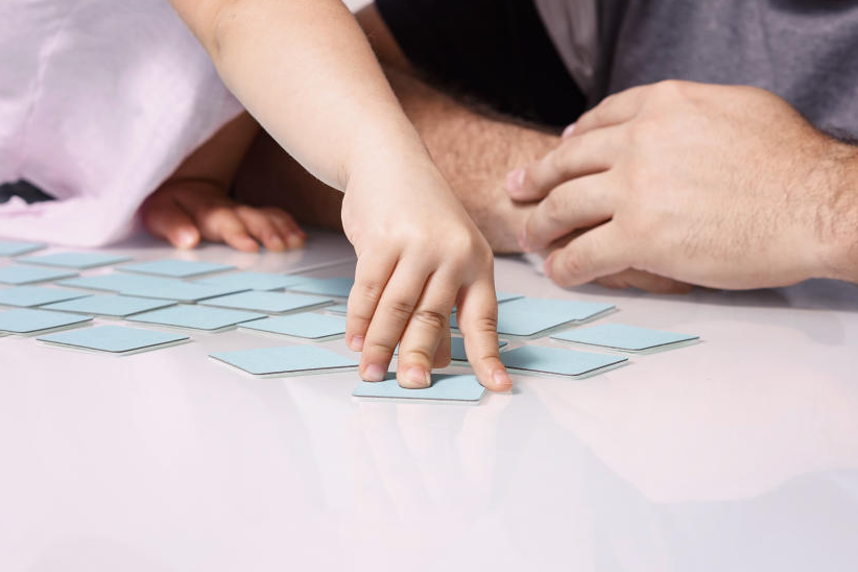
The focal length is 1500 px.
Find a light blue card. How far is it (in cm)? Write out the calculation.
Position in the image: (286, 360)
Opposite edges: (211, 357), (356, 362)
Size in pixels = sqrt((356 - 211)^2 + (362 - 357)^2) = 145 px
Actual size ≈ 6.6 cm
Depth = focal length * actual size / size in pixels = 1500 * 6.6 / 145 = 68.3 cm
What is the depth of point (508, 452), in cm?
58.7
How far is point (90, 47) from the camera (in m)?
1.006
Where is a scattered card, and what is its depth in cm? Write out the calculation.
Position in the image: (115, 339)
Opposite edges: (38, 338), (188, 339)
Size in pixels = sqrt((188 - 38)^2 + (339 - 338)^2) = 150 px
Actual size ≈ 7.1 cm
Depth = focal length * actual size / size in pixels = 1500 * 7.1 / 150 = 71.0 cm
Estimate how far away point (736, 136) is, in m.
0.812
